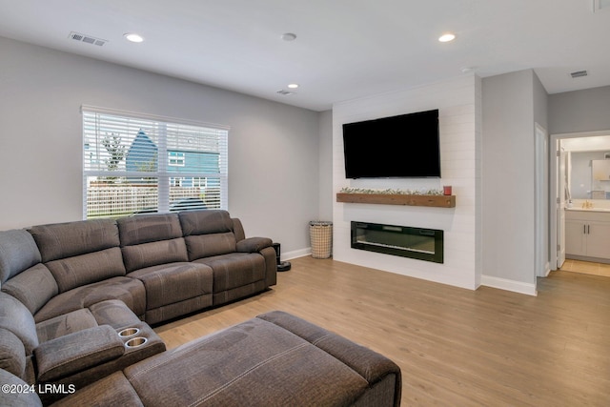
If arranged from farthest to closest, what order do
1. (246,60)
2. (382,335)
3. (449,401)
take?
(246,60)
(382,335)
(449,401)

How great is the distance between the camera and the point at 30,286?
231 cm

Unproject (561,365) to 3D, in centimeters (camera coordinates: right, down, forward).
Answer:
(191, 120, 236)

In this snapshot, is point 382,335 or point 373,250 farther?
point 373,250

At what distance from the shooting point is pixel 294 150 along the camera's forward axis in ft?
18.9

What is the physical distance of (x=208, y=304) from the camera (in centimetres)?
336

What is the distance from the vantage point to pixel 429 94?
4402 mm

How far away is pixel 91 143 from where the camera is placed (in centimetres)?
356

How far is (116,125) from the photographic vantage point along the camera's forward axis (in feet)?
12.3

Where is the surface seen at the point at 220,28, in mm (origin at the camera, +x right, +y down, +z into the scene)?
(-751, -1562, 2822)

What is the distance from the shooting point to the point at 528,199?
3.85 meters

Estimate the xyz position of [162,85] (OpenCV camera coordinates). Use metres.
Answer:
(-1.84, -1.52, 4.09)

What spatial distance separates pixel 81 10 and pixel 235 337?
2.79 meters

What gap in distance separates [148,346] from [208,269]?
169 cm

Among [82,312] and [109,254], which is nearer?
[82,312]

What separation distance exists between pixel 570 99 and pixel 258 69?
4.53m

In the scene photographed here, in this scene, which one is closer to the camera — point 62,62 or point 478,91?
point 62,62

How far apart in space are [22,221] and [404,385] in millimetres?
3749

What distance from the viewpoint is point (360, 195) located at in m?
5.09

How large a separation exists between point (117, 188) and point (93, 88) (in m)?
1.14

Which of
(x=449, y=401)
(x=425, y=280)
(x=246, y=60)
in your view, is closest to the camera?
(x=449, y=401)

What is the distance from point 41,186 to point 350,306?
3468 millimetres

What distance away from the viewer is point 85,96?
11.4 feet
